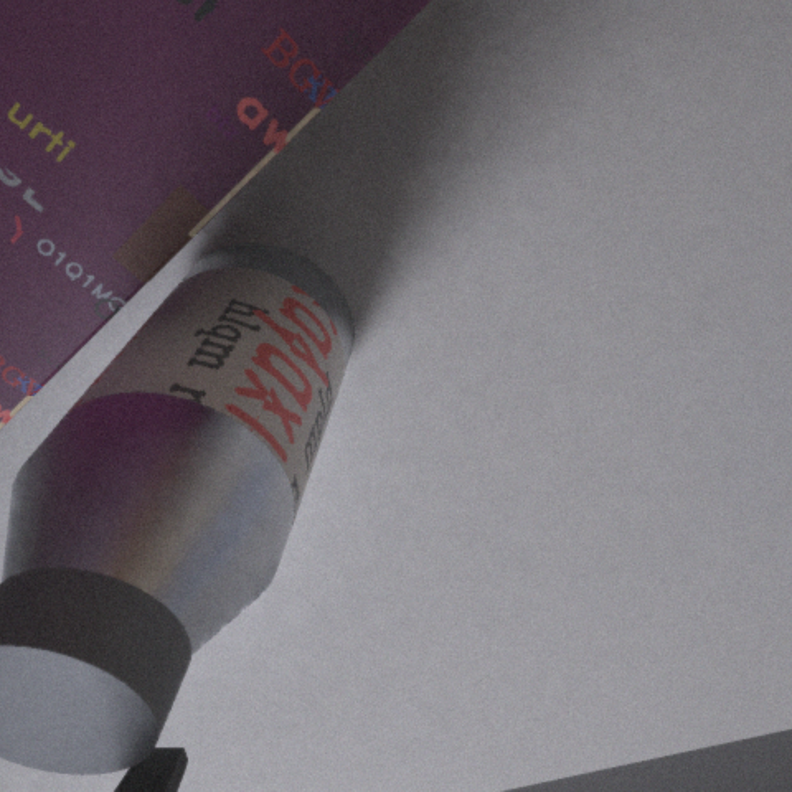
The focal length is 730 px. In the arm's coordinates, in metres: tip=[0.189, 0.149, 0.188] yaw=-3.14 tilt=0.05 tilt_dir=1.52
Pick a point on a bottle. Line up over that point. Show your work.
Bottle: pixel (154, 513)
Spot straight below the gripper: (497, 393)
Error right in the image ≈ -0.052 m
Error up in the image ≈ 0.036 m (as if seen from straight overhead; perspective puts the point's pixel below the landing spot)
Image right, in the arm's axes = (cos(yaw), sin(yaw)) = (cos(-3.14), sin(-3.14)) = (-1.000, -0.002)
Image up, in the arm's axes = (-sin(yaw), cos(yaw)) = (0.002, -1.000)
Move = error right · image right + error up · image up = -0.052 · (-1.000, -0.002) + 0.036 · (0.002, -1.000) = (0.052, -0.036) m
Goal = tip + move = (0.189, 0.149) + (0.052, -0.036) = (0.241, 0.113) m
Distance to move = √(0.052² + (-0.036)²) = 0.063 m
Lined up to begin with (within 0.02 m)? 0.063 ≥ 0.02, so no
